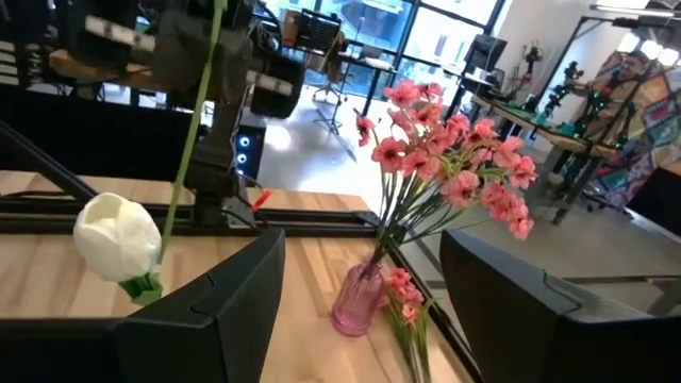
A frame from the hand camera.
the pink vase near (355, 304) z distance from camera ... 51 centimeters
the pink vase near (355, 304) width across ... 6 centimeters
